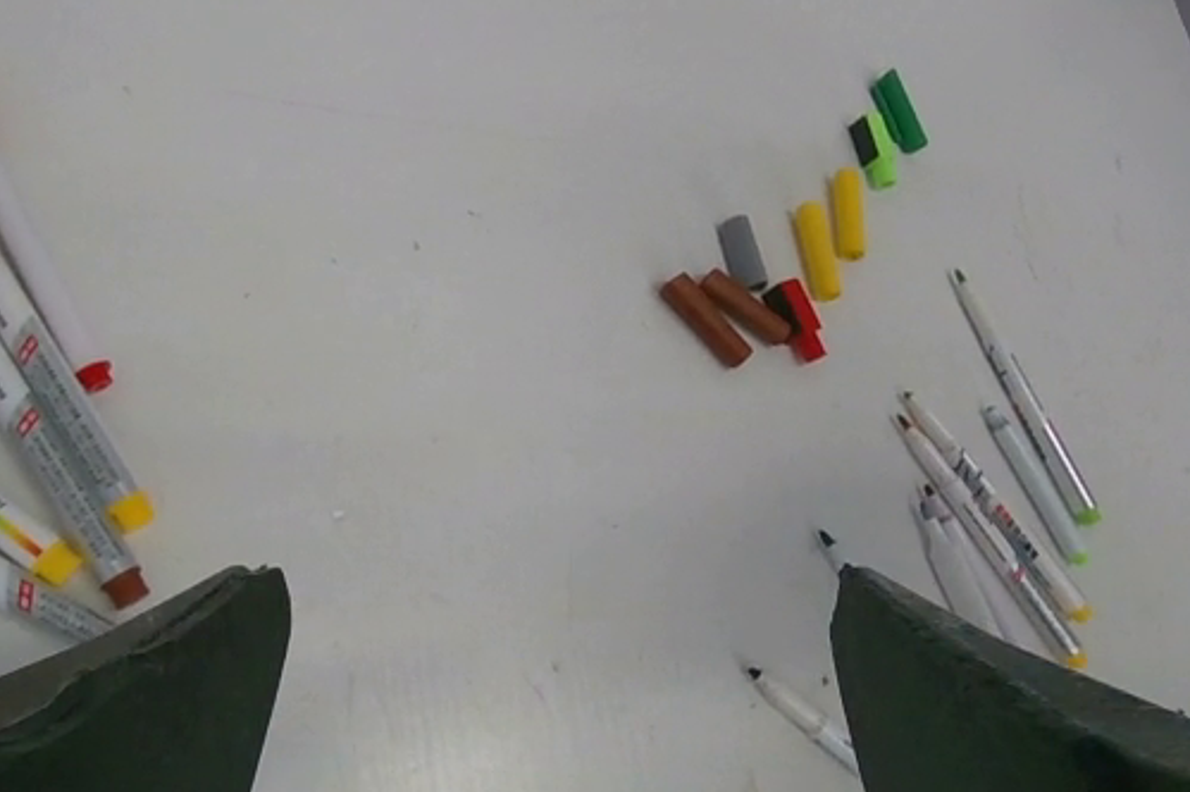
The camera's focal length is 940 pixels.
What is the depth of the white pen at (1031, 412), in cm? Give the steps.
Real size: about 13.4 cm
Endpoints: (953, 270), (1091, 521)
Apparent size = sqrt((1091 - 953)^2 + (521 - 270)^2) = 286 px
Distance = focal length * real size / apparent size = 940 * 13.4 / 286 = 44.0 cm
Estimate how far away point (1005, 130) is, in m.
0.513
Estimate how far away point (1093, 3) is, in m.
0.617
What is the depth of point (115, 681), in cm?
9.6
